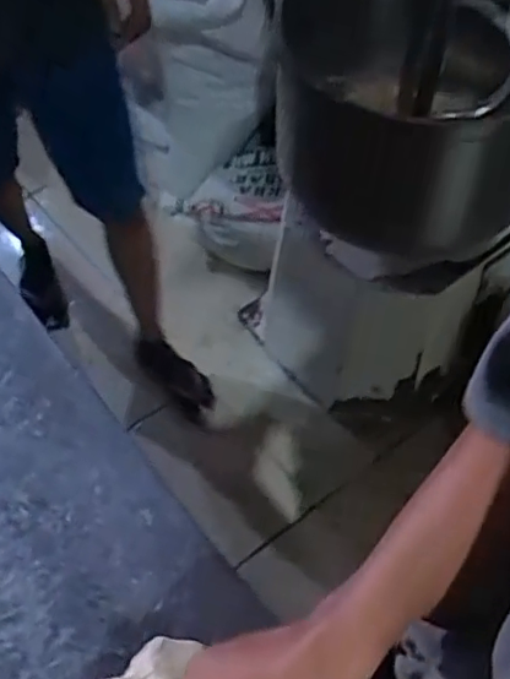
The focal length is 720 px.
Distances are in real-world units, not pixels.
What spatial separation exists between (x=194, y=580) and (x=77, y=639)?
0.10 m

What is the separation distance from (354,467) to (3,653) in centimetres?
110.8

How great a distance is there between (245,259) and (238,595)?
1273mm

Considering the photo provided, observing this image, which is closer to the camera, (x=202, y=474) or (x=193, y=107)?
(x=202, y=474)

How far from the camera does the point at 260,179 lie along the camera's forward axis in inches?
70.34

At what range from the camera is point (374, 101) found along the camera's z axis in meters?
1.38

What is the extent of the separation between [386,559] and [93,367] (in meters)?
1.40

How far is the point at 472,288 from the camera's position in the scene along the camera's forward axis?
4.415ft

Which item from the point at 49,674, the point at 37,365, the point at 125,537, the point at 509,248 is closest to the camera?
the point at 49,674

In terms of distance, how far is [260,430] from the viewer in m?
1.54

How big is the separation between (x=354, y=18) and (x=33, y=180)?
106.0 cm

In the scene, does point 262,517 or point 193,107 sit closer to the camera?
point 262,517

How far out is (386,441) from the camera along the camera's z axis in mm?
1553

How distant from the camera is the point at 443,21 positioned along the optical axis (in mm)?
1188

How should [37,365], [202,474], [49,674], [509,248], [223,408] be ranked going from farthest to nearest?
[223,408], [202,474], [509,248], [37,365], [49,674]

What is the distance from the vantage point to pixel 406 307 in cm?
134.6

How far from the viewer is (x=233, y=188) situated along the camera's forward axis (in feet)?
5.81

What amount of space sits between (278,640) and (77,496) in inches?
11.52

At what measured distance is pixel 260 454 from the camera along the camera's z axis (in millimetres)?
1537

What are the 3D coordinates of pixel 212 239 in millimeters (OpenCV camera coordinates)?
(-105, -239, 1763)

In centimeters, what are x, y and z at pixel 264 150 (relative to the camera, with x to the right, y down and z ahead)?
(2.0, -46.4, 181.7)

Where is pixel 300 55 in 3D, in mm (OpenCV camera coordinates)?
(79, -499, 1320)

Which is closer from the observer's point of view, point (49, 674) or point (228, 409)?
point (49, 674)
